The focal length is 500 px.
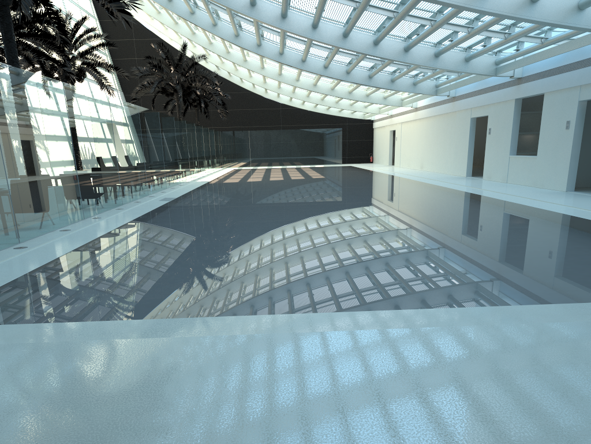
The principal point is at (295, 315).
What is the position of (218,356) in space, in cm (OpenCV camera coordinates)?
(-52, 27, 338)

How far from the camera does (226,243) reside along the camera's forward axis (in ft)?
25.2

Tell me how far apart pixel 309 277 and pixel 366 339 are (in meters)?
2.05

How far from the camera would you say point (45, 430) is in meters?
2.53

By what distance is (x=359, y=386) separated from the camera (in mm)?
2899

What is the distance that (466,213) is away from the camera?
33.6 feet

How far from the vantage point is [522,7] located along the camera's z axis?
31.7ft

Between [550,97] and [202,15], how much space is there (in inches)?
541

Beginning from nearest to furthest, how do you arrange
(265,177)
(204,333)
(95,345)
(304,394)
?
(304,394) → (95,345) → (204,333) → (265,177)

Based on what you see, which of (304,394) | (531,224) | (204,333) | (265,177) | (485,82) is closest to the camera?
(304,394)

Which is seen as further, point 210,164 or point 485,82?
point 210,164

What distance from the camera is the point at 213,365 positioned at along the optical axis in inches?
127

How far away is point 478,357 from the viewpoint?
3.24 metres

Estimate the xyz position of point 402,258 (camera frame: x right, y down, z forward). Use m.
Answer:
(1.35, -0.73, 6.37)

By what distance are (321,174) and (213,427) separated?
985 inches

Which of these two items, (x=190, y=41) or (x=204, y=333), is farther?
(x=190, y=41)

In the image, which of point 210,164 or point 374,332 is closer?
point 374,332

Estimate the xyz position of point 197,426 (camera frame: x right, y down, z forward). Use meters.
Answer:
(-0.49, 0.56, 2.52)

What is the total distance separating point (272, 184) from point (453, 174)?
8150mm

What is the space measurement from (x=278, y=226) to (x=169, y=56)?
72.3 feet

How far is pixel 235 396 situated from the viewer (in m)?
2.82

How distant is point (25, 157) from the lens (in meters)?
8.19

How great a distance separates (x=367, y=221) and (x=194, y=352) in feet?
22.3
